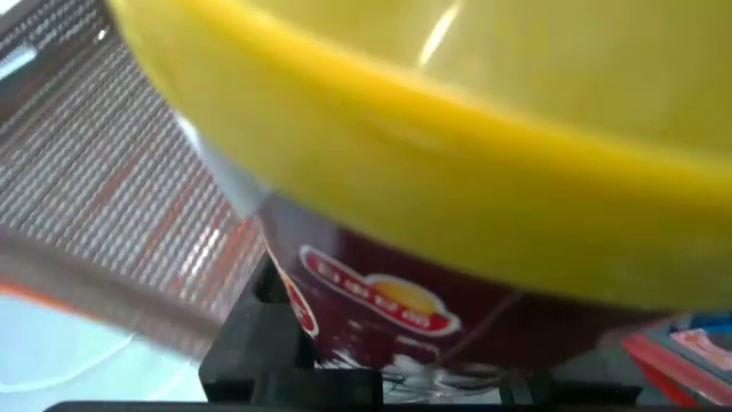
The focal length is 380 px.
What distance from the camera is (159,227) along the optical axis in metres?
0.405

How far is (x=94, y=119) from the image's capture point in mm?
444

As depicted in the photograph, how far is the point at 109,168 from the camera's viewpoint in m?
0.427

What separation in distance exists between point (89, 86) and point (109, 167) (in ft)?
0.367

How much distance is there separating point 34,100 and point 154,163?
0.547ft

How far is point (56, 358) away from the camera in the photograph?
3.718 ft

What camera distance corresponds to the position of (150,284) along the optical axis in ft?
1.231

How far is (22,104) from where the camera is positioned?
44.3 centimetres

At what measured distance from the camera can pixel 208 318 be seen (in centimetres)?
36.0

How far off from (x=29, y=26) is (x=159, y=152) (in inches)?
7.84

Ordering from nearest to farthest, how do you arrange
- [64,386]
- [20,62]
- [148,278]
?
[148,278] < [20,62] < [64,386]

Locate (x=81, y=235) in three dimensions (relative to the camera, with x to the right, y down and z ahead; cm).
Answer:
(-29.1, 2.8, 39.5)

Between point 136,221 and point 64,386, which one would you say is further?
point 64,386

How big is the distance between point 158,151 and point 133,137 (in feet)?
0.118

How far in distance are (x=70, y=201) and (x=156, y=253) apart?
11.7 cm

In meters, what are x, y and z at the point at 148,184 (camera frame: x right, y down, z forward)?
(-0.237, -0.026, 0.422)

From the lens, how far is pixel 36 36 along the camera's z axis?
436 mm

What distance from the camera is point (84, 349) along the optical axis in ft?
3.746

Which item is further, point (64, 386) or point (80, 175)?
point (64, 386)

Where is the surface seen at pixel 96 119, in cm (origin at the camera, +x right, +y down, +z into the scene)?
(-31.0, -10.3, 44.4)

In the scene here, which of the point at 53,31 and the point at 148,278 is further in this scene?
the point at 53,31

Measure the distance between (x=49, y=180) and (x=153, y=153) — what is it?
112 mm

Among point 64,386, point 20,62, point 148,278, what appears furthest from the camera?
point 64,386
